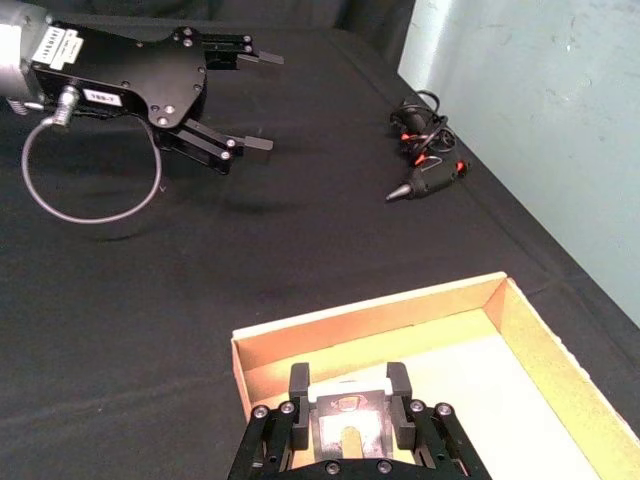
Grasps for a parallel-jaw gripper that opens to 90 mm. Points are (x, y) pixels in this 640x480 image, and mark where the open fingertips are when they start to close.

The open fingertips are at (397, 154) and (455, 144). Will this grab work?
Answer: Yes

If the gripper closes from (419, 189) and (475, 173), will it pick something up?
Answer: No

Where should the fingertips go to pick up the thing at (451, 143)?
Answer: [[390, 137], [468, 154]]

